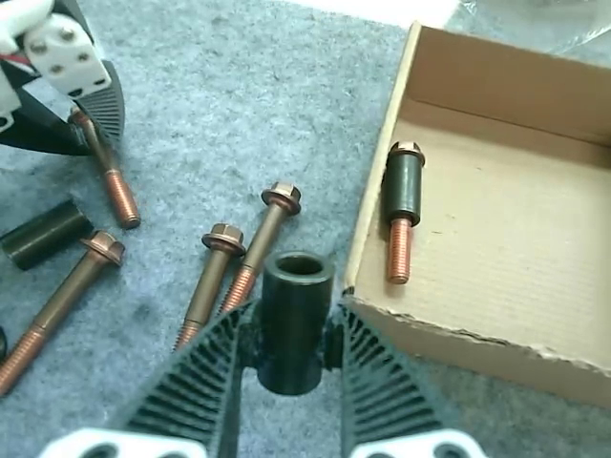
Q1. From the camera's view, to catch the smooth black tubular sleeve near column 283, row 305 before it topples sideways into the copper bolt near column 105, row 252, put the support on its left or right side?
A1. left

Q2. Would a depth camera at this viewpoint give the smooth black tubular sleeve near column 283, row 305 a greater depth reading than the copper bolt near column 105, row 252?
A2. no

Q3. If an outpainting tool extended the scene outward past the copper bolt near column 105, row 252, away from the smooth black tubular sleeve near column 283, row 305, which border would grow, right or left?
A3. left

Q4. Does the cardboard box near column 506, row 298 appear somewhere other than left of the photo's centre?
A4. yes

